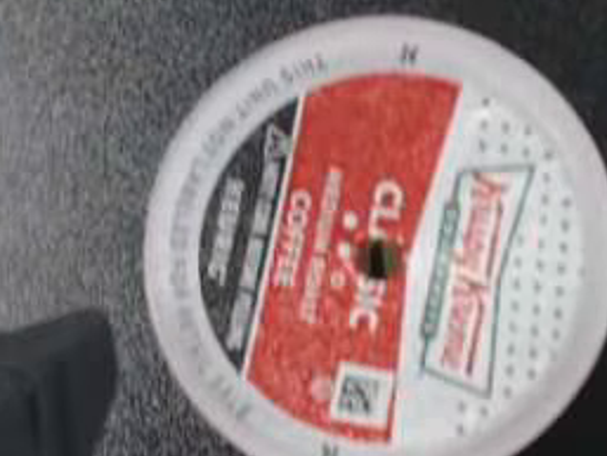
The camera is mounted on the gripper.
1. Estimate the distance between the camera and the capsule at (383, 253). Answer in centimeters. Reply in plain English.
Roughly 16.5 centimetres from the viewpoint.
2. From the camera's point of view, how much farther is pixel (157, 353) than pixel (303, 228) in centimeters? Reply in plain English.
Roughly 2.7 centimetres.
3. Tell me how far into the scene pixel (272, 258) sits, measured from the camera. Answer in centimeters. Reply in plain English.
The depth is 16.7 centimetres.
